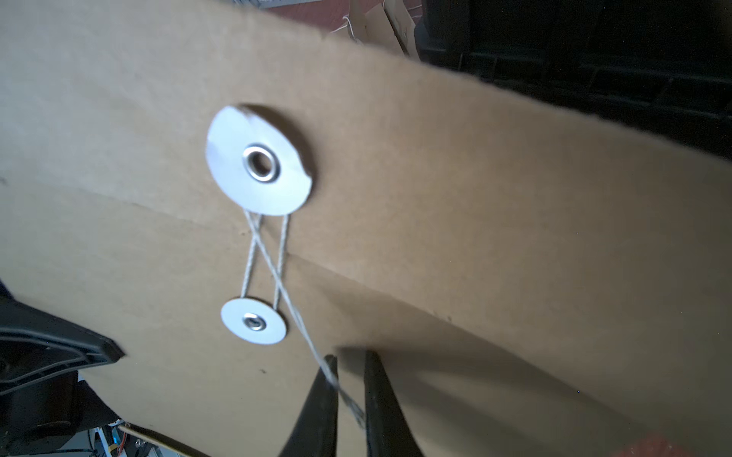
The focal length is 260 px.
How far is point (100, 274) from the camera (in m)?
0.100
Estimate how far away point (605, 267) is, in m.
0.055
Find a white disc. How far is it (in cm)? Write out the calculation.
Pixel: (245, 313)
Opposite edges: (223, 305), (284, 336)
Span in pixels = √((284 - 223)² + (336 - 305)²) = 68 px
Real span ≈ 2.5 cm
Distance from the camera = focal length · real span / span in pixels = 260 · 2.5 / 68 = 9.6 cm
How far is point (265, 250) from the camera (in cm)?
7.5
